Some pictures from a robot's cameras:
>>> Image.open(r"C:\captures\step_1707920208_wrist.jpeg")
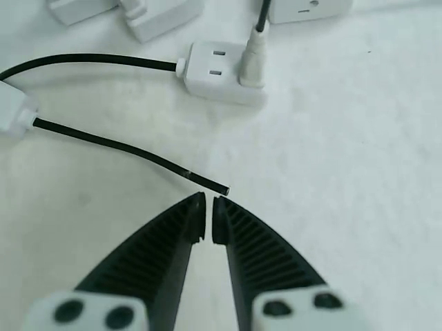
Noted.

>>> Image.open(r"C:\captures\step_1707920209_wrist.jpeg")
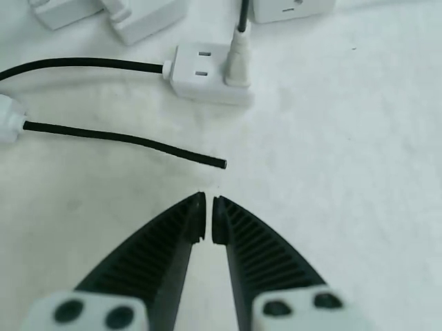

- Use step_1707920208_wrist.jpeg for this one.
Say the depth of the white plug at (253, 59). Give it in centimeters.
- about 15.1 cm
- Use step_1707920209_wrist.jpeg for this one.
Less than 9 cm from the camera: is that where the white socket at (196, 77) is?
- no
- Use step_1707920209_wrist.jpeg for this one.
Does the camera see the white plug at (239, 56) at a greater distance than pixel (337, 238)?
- no
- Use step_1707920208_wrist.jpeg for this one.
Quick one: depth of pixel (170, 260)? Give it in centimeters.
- about 9.5 cm
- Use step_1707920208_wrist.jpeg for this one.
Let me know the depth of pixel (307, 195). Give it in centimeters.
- about 17.8 cm
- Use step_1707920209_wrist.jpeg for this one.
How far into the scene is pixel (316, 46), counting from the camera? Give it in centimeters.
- about 19.0 cm
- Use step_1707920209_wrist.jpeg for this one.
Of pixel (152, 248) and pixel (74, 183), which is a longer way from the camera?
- pixel (74, 183)
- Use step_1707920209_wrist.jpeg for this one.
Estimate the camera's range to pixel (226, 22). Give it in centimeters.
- about 20.0 cm
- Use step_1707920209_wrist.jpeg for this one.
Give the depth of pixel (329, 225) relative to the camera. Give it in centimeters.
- about 17.4 cm
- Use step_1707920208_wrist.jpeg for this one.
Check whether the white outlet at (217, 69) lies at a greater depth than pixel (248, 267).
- yes
